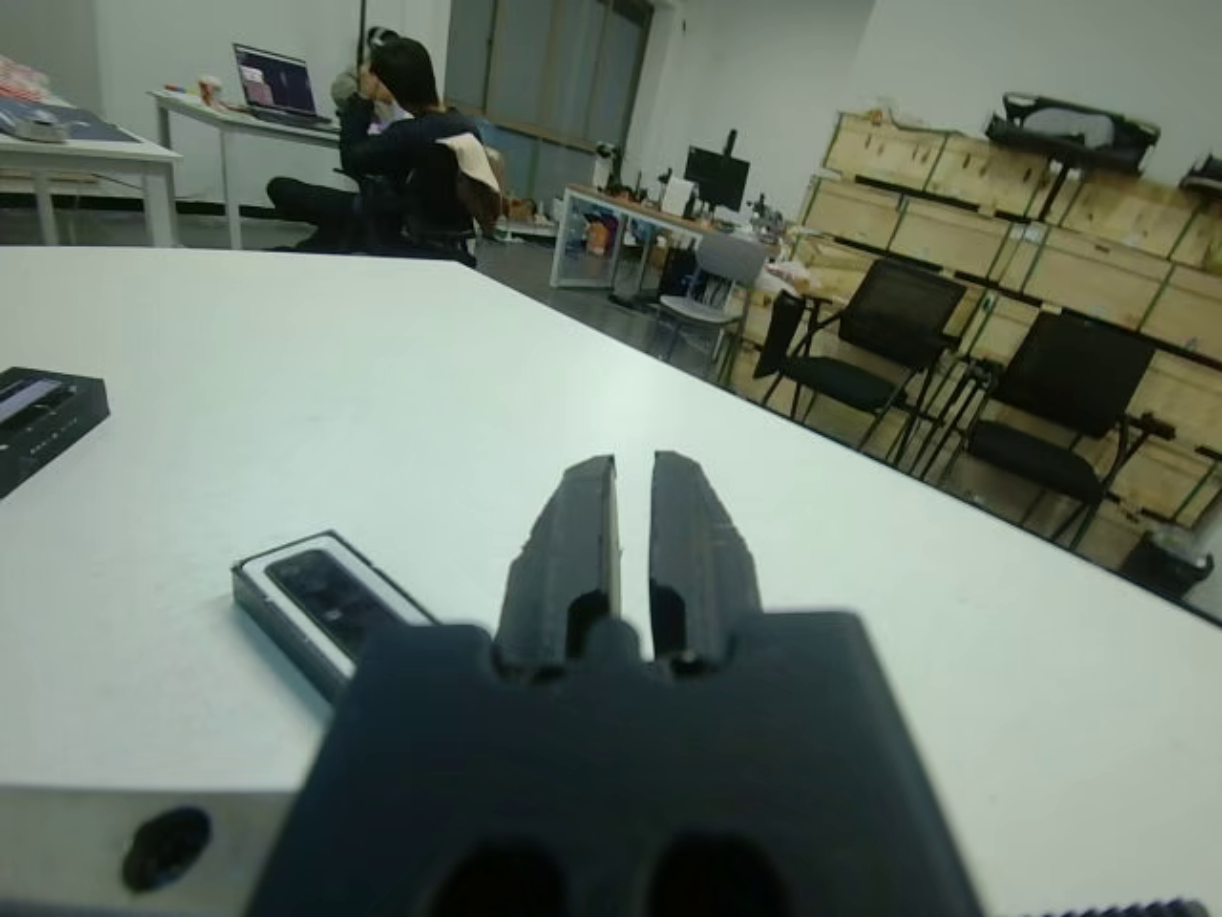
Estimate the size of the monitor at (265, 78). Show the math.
Actual size ~ 29.2 cm
Opposite edges: (239, 75), (309, 84)
Apparent size = sqrt((309 - 239)**2 + (84 - 75)**2) = 71 px
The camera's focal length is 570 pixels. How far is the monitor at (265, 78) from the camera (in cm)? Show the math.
Distance = focal length * actual size / apparent size = 570 * 29.2 / 71 = 234.4 cm
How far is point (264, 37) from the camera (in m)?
3.032
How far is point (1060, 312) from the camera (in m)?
2.026
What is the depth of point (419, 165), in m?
2.015
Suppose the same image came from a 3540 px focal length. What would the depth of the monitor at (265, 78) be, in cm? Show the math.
Distance = focal length * actual size / apparent size = 3540 * 29.2 / 71 = 1455.9 cm
